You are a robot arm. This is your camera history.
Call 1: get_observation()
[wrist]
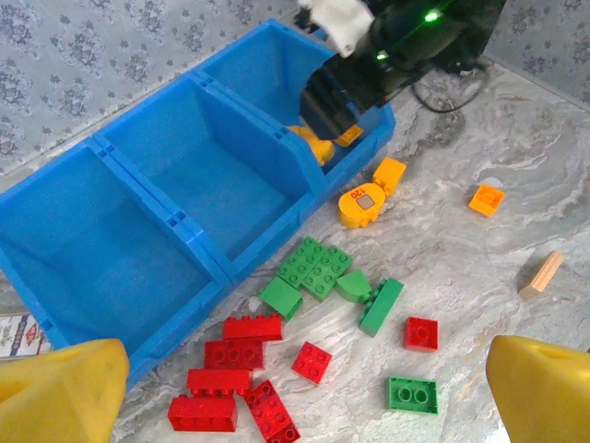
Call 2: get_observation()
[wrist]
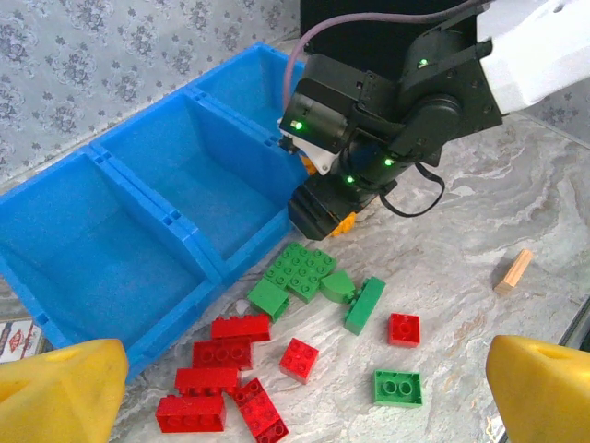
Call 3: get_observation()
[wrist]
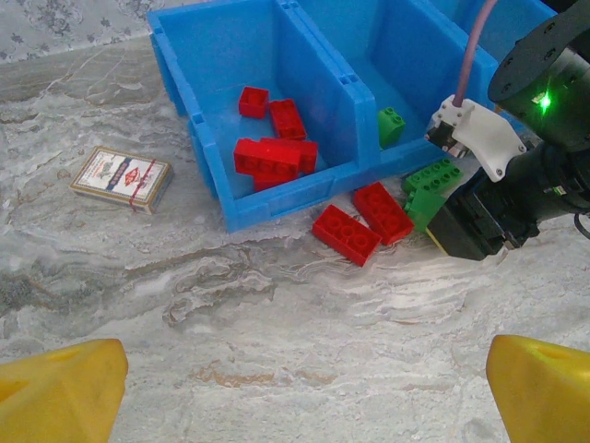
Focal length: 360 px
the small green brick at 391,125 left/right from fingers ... 10 centimetres to the right
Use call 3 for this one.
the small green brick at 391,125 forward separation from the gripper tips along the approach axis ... 37 centimetres
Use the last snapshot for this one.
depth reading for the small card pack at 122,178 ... 38 centimetres
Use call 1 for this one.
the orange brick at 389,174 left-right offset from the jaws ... 11 centimetres to the right
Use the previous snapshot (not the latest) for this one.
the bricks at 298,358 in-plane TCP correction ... 1 centimetre to the left, then 22 centimetres down
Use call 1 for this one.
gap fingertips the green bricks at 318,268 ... 34 centimetres
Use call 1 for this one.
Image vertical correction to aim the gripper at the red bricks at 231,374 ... down
